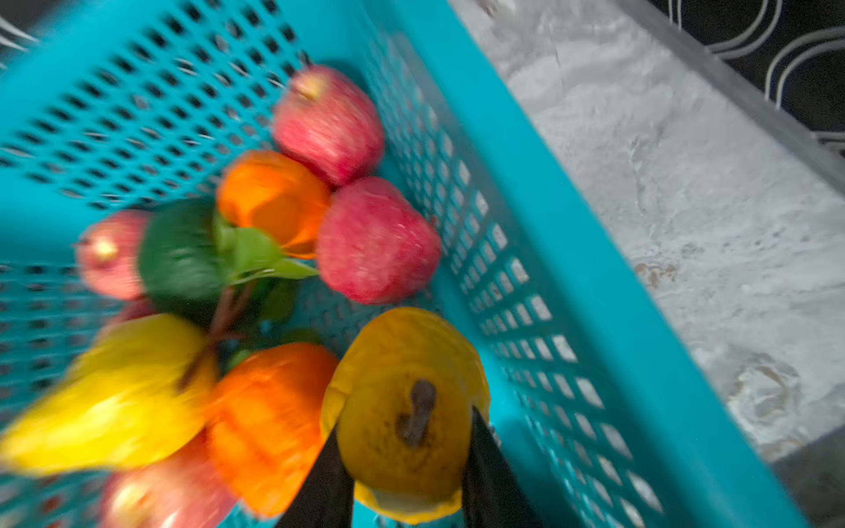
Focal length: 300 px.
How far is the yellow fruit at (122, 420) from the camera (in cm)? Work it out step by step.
Real size ≈ 5.0 cm
Opposite edges: (72, 364), (158, 460)
Size in pixels = √((158 - 72)² + (460 - 364)²) = 129 px
Depth = focal length × real size / size in pixels = 300 × 5.0 / 129 = 11.6 cm
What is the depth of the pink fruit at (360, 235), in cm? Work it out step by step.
Real size ≈ 5.4 cm
Opposite edges: (332, 204), (414, 293)
Size in pixels = √((414 - 332)² + (293 - 204)²) = 121 px
Depth = focal length × real size / size in pixels = 300 × 5.4 / 121 = 13.4 cm
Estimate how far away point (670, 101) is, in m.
0.16
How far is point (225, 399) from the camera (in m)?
0.13
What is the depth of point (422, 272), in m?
0.14
